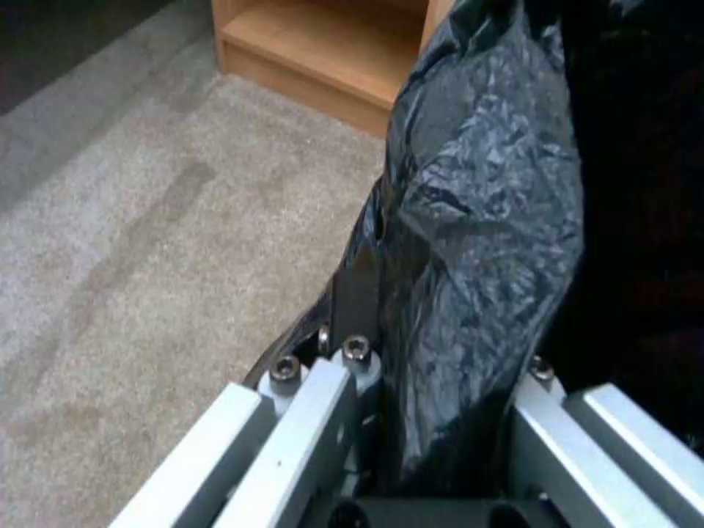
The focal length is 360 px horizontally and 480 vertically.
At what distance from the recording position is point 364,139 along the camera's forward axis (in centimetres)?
65.7

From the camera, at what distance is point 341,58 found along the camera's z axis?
0.656 m

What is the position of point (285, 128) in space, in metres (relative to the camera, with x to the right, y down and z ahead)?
(-0.117, -0.181, 0.648)

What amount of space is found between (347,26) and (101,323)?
582 millimetres

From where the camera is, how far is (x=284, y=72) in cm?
67.2

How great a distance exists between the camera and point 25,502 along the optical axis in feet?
1.083

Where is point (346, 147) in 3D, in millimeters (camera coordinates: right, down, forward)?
(-8, -155, 641)

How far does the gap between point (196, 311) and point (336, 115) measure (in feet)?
1.236

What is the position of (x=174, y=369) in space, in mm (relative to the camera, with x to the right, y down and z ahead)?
(-200, 91, 407)

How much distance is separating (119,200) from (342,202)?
0.329 metres

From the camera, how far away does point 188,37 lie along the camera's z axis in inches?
30.09

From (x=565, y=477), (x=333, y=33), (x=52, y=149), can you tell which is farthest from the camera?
(x=333, y=33)

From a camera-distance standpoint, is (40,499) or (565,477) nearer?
(565,477)

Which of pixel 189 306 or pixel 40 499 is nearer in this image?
pixel 40 499

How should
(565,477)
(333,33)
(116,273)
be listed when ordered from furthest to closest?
1. (333,33)
2. (116,273)
3. (565,477)

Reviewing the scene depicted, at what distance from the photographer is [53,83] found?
2.091 ft

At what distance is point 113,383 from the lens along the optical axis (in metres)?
0.392

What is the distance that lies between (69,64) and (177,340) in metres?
0.534

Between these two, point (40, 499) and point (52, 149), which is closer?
point (40, 499)

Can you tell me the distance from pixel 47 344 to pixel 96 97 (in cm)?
38.3

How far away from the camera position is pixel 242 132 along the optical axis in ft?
2.056

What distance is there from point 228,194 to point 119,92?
0.293 meters

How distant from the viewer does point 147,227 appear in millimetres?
502
